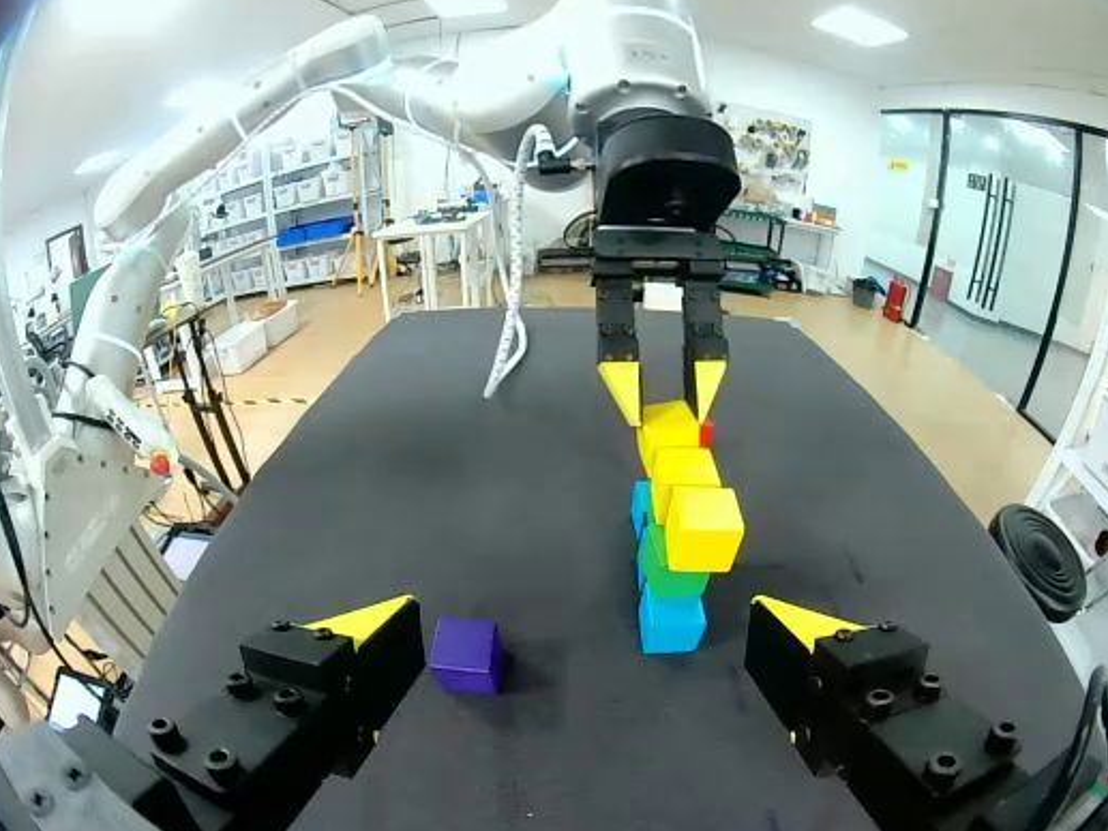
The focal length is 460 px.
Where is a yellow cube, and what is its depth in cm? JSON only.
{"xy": [704, 525], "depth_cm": 19.3}
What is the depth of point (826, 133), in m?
3.421
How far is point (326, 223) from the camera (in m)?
3.455
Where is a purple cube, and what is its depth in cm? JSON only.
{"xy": [466, 658], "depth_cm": 19.1}
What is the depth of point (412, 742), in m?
0.174
